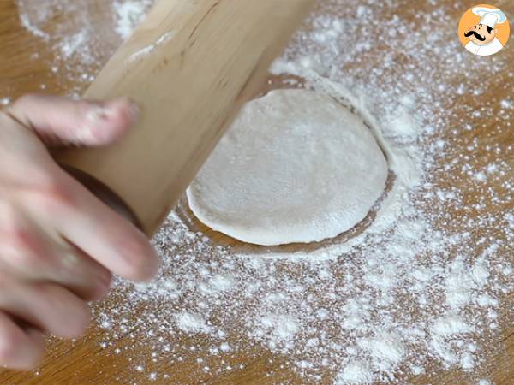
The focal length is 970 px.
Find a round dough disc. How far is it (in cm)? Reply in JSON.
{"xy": [289, 172], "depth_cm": 53.6}
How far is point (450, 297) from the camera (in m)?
0.51
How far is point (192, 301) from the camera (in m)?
0.51
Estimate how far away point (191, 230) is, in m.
0.53
